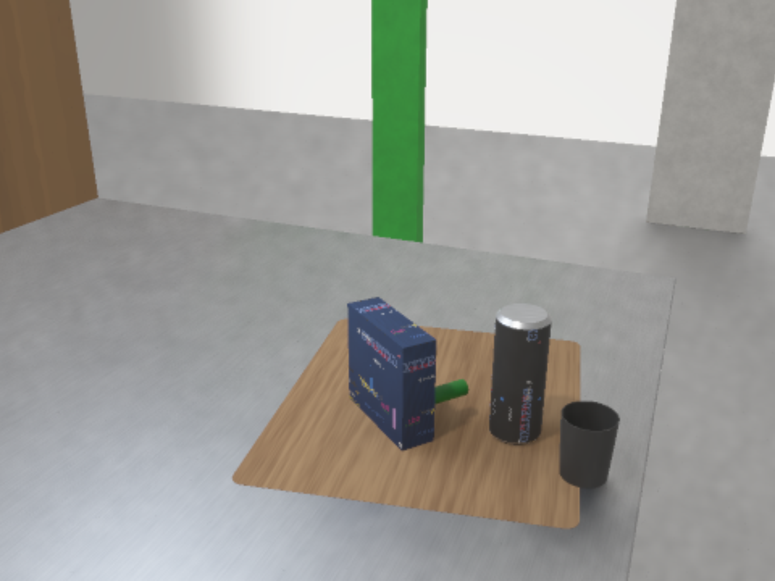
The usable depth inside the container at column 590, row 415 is 0.056 meters.
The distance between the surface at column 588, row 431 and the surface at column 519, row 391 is 0.085 meters.
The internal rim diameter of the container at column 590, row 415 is 0.050 meters.
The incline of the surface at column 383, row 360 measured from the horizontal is 90°.
